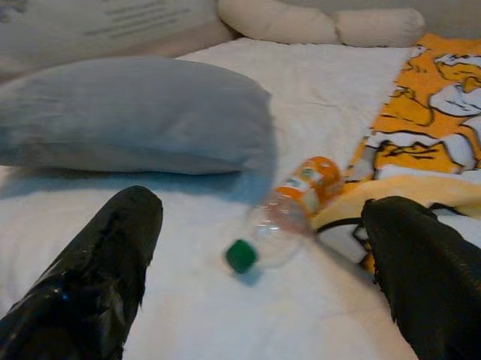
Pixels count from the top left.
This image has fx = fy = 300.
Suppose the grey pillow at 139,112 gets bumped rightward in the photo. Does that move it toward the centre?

yes

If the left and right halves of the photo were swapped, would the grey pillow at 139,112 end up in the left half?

no

